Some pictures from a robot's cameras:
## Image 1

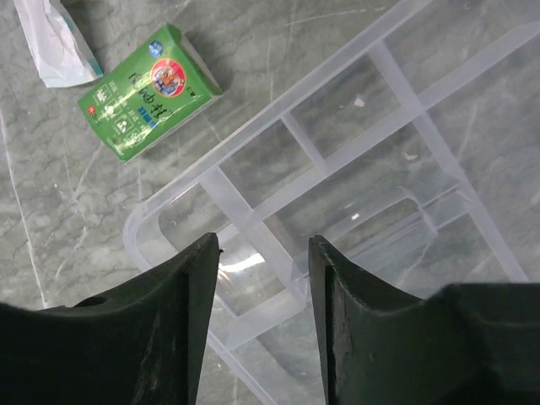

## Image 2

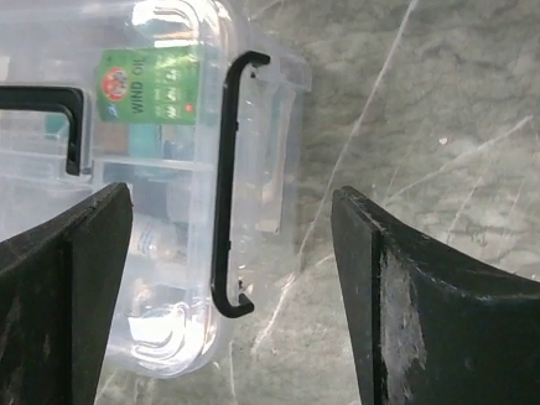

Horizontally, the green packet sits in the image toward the left.
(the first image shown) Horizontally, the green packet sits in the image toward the left.
